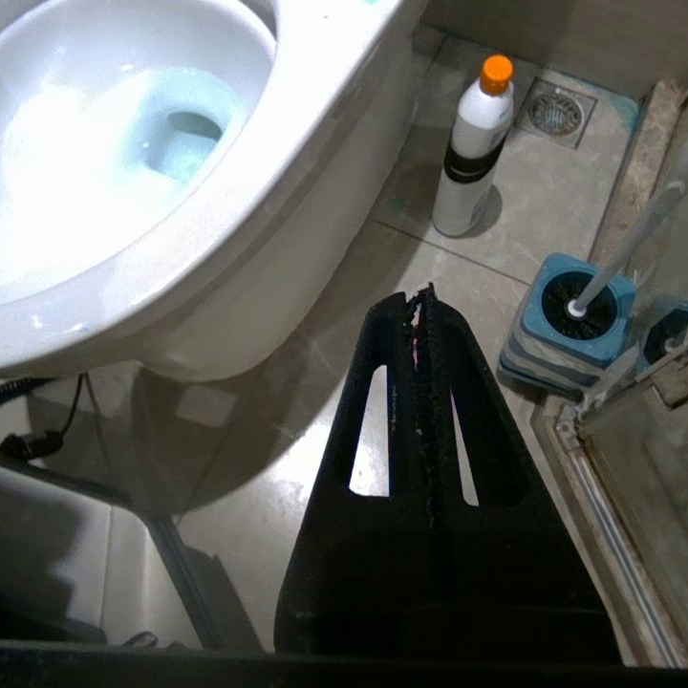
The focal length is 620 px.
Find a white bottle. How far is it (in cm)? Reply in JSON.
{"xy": [487, 101], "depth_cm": 64.6}
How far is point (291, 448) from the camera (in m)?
0.768
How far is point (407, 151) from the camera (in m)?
0.923
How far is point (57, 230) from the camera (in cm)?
57.2
